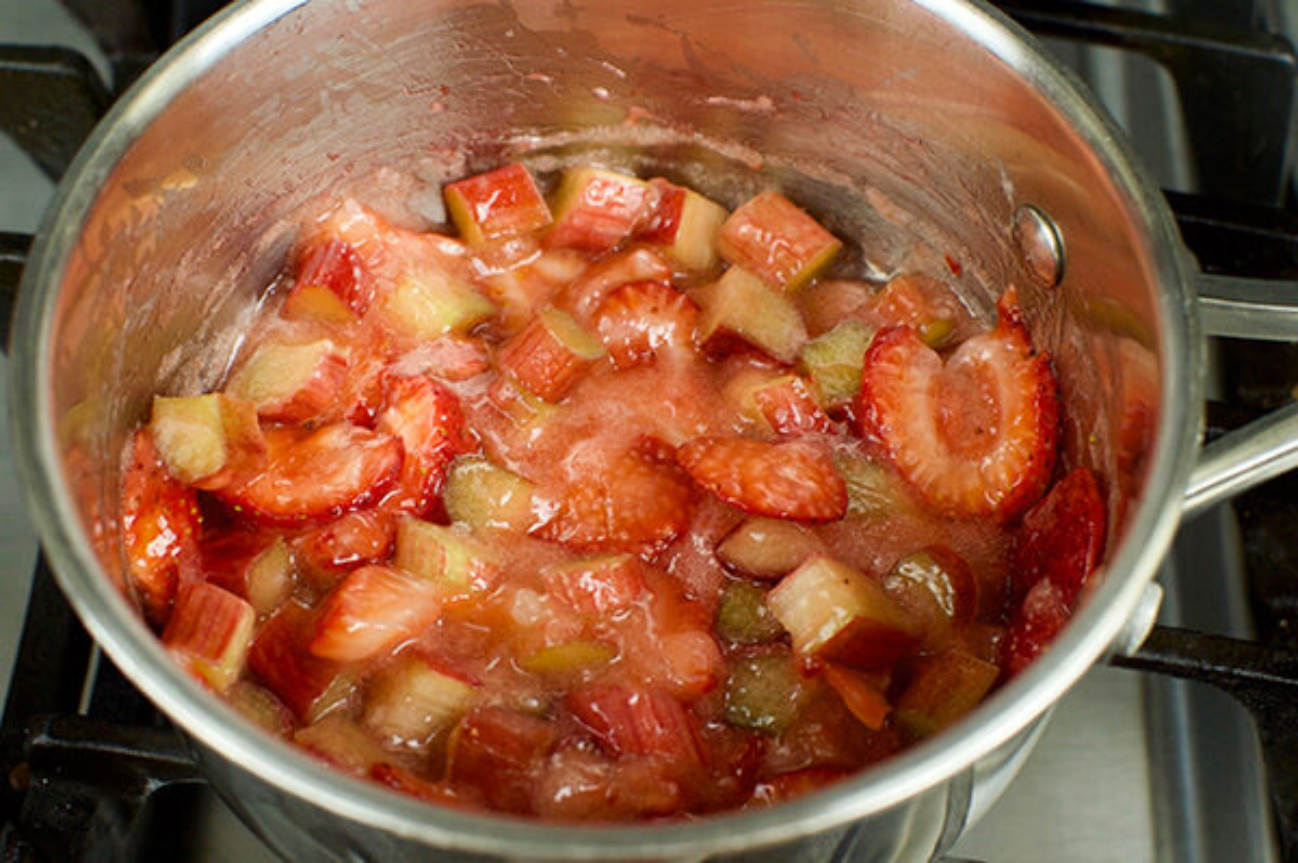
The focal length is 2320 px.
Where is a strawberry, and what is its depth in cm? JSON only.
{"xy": [963, 416], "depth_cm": 38.3}
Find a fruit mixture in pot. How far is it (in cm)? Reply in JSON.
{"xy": [606, 502], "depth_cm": 37.1}
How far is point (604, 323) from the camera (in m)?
0.40
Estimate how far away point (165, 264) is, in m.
0.38
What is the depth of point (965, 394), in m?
0.39
